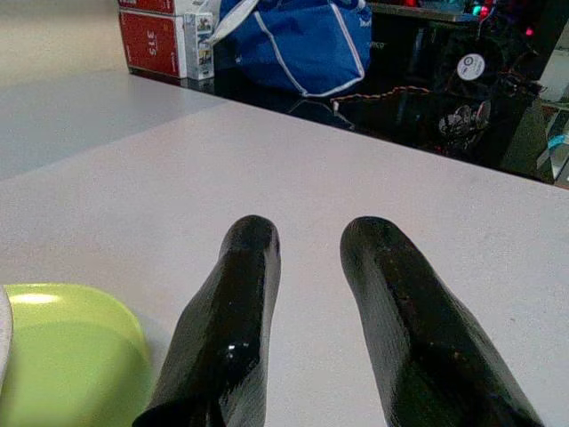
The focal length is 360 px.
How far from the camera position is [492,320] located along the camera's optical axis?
225 millimetres

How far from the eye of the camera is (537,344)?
211mm

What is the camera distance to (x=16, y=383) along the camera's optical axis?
6.93 inches

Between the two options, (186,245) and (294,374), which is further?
(186,245)

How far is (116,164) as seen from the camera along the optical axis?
373 millimetres

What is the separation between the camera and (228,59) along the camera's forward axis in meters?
0.73

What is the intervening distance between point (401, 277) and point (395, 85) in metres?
0.79

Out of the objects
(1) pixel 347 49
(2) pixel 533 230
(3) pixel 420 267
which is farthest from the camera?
(1) pixel 347 49

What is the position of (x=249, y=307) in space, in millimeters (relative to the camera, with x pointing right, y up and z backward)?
(-6, -17, -64)

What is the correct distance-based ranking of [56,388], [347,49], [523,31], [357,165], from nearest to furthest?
1. [56,388]
2. [357,165]
3. [347,49]
4. [523,31]

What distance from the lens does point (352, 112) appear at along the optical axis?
0.64m

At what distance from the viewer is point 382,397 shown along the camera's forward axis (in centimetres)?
7.6

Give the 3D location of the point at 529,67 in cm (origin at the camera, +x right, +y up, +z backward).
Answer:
(58.5, 34.1, -84.5)

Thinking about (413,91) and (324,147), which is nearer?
(324,147)

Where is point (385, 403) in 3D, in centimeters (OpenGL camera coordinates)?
(2.1, -4.0, -7.4)

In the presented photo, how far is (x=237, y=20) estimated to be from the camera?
0.64 meters

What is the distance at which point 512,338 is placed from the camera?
0.702 feet

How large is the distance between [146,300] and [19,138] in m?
0.32

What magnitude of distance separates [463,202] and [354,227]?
0.30m

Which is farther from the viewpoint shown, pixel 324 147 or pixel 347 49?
pixel 347 49

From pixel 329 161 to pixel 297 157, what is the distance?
1.47 inches

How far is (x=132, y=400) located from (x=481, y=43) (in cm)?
82.0

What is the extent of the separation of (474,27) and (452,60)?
8.6 cm
